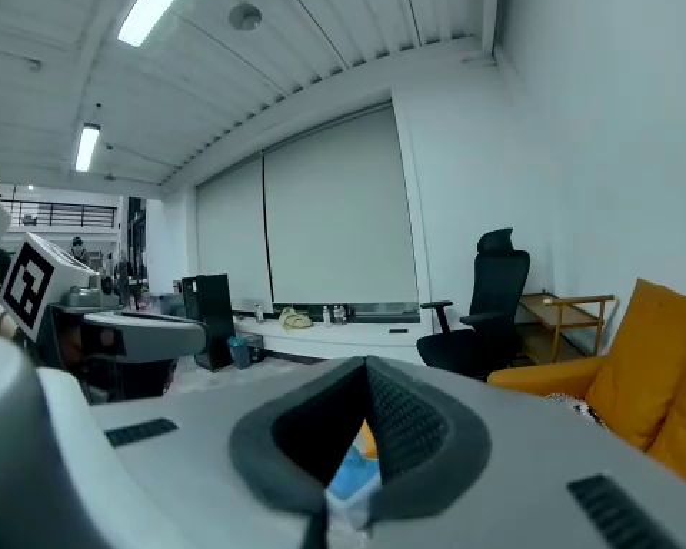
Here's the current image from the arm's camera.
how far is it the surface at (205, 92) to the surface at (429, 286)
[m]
2.80
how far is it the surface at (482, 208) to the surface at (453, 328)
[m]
0.93
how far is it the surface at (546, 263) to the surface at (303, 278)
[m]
2.17
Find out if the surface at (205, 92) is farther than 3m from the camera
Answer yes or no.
No
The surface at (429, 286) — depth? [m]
1.57
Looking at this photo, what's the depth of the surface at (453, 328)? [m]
1.51
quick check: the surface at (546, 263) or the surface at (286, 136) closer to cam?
surface at (546, 263)
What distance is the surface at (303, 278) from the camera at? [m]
2.30
